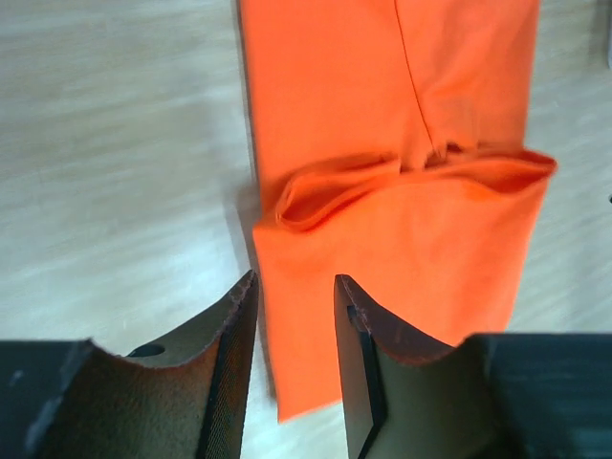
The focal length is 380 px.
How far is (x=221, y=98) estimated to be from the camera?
0.666 feet

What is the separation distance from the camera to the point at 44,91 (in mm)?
171

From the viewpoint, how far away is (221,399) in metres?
0.072

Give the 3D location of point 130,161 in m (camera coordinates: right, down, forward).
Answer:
(-0.091, -0.037, 0.194)

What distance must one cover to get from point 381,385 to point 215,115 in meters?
0.179

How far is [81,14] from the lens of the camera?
0.169m

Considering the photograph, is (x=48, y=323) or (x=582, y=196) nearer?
(x=48, y=323)

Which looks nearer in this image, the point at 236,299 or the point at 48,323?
the point at 236,299

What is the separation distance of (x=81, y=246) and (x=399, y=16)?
0.225m

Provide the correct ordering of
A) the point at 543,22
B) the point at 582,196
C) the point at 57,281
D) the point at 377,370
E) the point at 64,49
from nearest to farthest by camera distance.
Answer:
1. the point at 377,370
2. the point at 64,49
3. the point at 57,281
4. the point at 543,22
5. the point at 582,196

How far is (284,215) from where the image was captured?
22.3cm

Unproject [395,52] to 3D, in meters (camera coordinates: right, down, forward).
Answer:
(0.055, -0.112, 0.233)

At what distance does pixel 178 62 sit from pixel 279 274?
0.131 meters

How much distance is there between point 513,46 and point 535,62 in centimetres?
3.7

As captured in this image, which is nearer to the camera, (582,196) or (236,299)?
(236,299)

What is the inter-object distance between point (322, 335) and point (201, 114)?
16.7 cm

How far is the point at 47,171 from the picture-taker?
7.10 inches

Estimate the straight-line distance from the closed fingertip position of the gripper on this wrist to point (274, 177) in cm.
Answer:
9.1

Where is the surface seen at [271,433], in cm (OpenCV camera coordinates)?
(-2.8, 15.5, 28.6)

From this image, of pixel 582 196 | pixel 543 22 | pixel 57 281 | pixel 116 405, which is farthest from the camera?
pixel 582 196

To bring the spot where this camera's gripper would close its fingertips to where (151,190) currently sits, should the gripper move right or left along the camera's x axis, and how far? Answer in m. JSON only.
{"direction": "left", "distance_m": 0.081}

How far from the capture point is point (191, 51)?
7.50 inches

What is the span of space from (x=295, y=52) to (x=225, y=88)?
0.045 metres

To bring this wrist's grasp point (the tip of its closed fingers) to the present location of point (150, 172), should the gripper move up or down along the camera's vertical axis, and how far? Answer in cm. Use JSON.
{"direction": "up", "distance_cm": 5.0}

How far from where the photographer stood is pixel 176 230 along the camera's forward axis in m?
0.213

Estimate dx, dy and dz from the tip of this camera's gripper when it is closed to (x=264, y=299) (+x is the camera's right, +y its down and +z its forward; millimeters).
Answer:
(-24, 26, 94)

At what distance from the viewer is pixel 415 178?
252 mm
